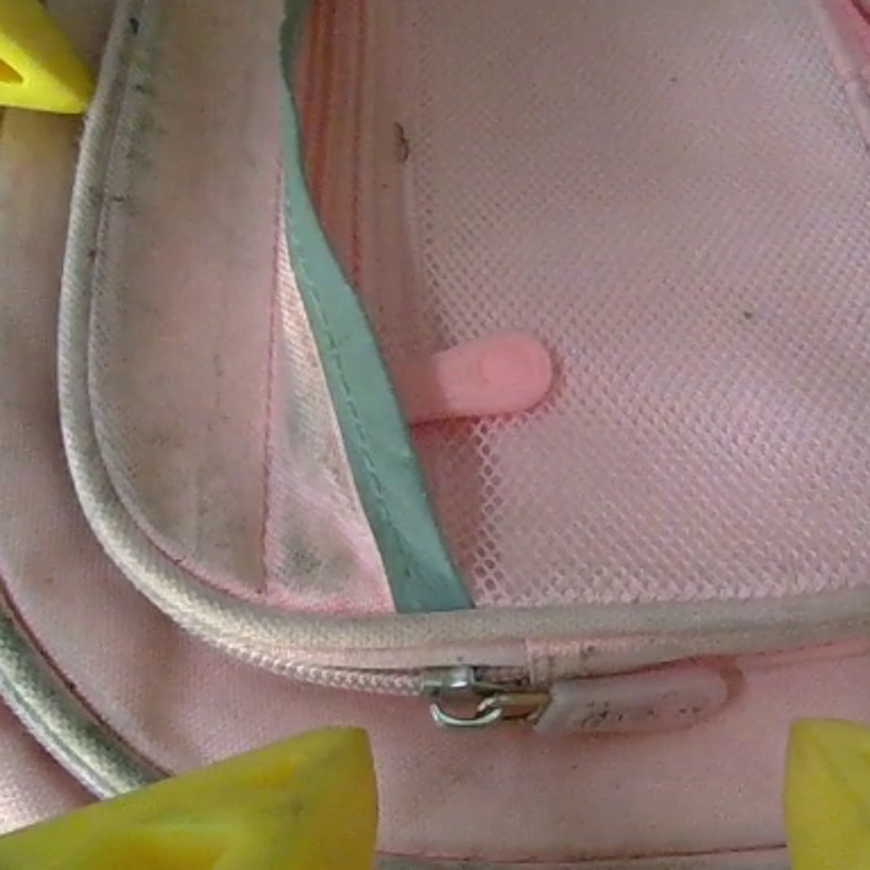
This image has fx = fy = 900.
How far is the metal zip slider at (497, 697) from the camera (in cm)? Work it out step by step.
True size ≈ 1.7 cm
Opposite edges: (427, 697), (549, 697)
Size in pixels = 549 - 427 = 122 px
Distance from the camera = focal length × true size / size in pixels = 900 × 1.7 / 122 = 12.5 cm
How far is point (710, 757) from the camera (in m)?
0.128
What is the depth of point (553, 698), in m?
0.123
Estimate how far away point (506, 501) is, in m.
0.132
